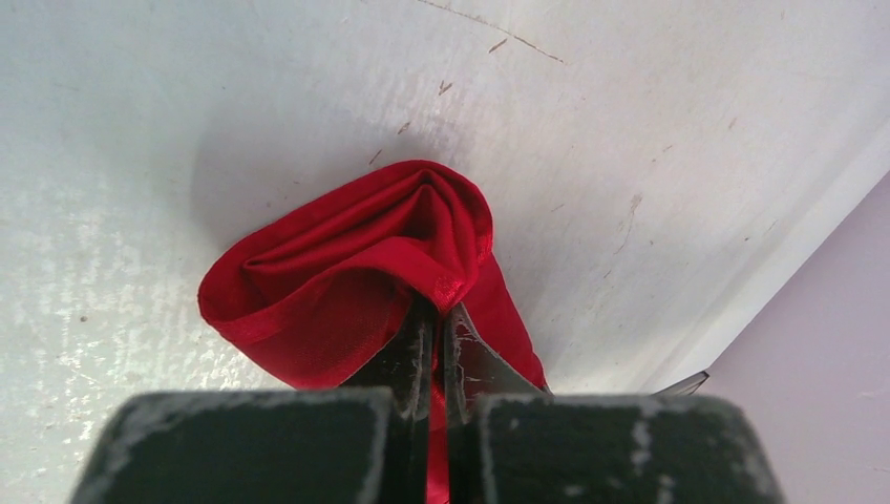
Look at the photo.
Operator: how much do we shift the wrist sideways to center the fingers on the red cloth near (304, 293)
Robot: 3.5 cm left or so.
